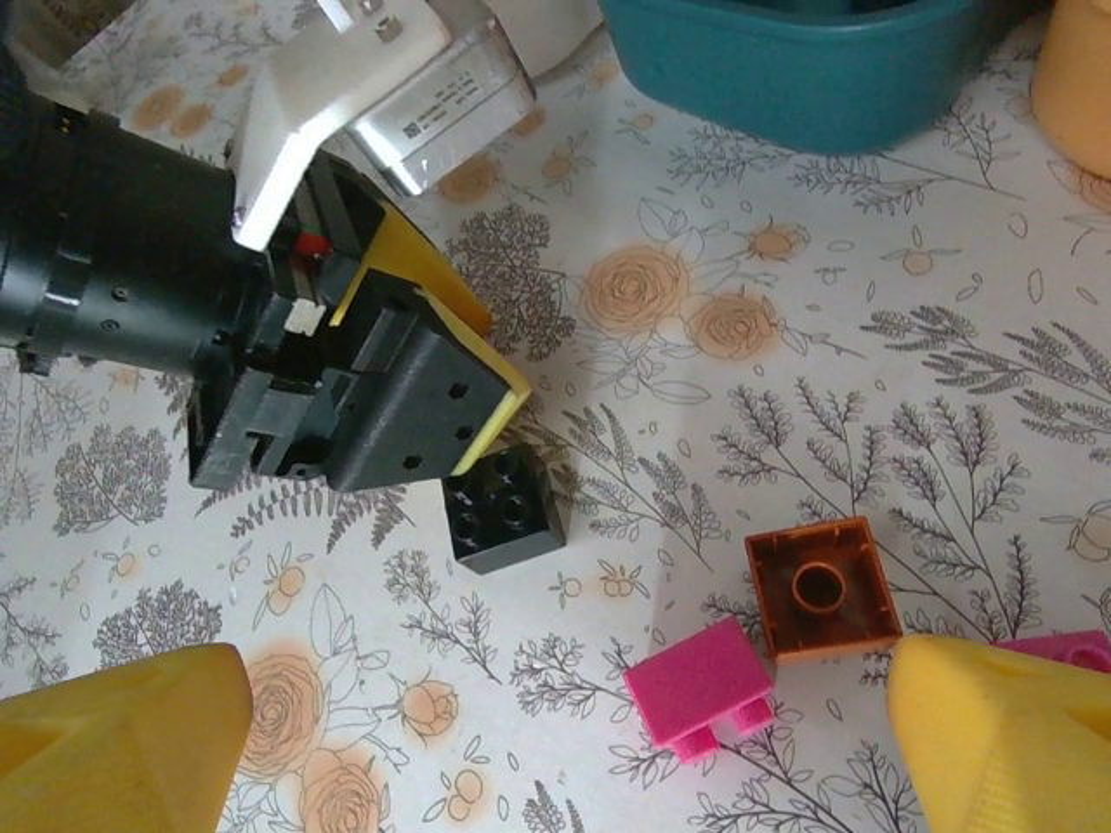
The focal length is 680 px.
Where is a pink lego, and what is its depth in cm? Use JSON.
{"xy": [703, 691], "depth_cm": 16.1}
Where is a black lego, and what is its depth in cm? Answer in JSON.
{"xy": [504, 504], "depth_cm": 20.7}
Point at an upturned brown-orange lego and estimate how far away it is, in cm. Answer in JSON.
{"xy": [825, 587], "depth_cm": 17.4}
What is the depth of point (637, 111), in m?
0.298
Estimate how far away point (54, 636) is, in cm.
26.4
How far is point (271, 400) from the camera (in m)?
0.159
